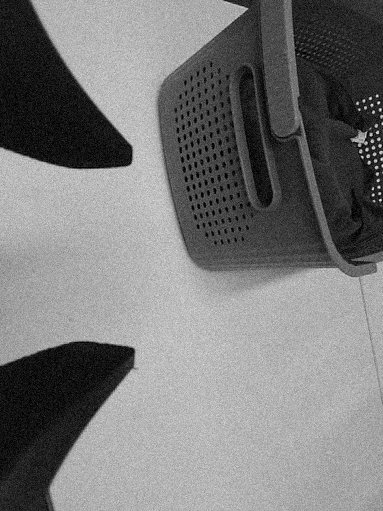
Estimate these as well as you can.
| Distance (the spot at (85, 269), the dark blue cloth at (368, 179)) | 45.6cm |
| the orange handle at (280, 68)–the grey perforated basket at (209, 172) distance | 12.1cm |
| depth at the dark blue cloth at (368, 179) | 61.6cm |
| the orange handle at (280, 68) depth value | 29.6cm |
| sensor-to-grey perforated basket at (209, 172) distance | 38.9cm |
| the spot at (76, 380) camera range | 9.2cm |
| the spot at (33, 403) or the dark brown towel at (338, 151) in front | the spot at (33, 403) |
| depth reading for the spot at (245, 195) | 36.0cm |
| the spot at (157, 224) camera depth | 43.8cm |
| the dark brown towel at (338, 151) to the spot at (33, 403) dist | 48.3cm |
